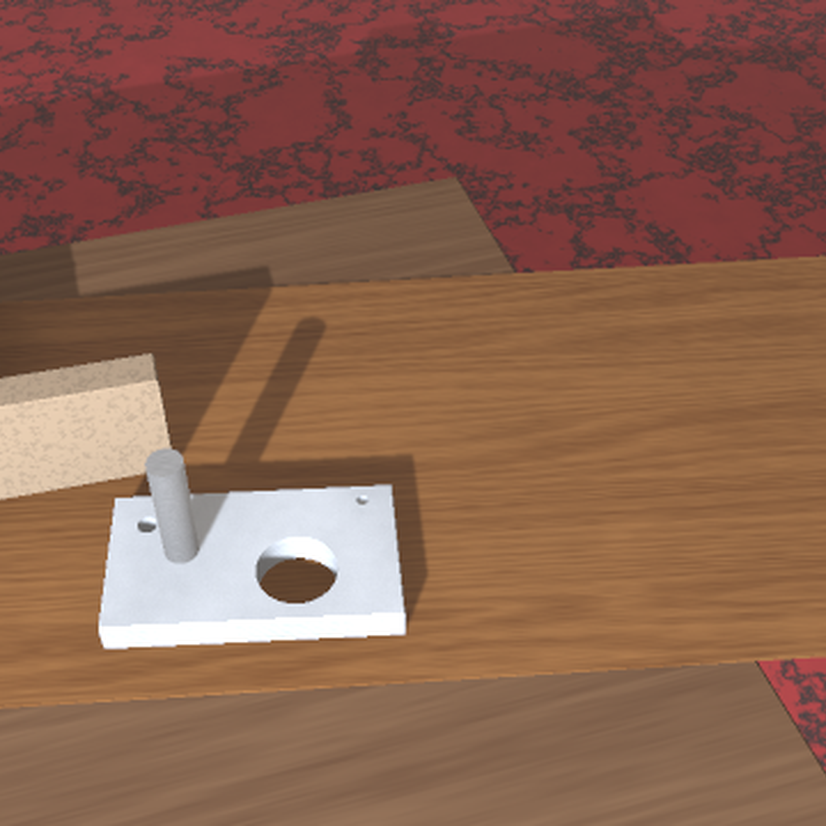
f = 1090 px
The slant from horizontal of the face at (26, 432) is 90 deg.
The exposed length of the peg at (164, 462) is 2.1 inches.
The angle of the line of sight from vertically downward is 45 deg.
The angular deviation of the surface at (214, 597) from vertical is 90 deg.
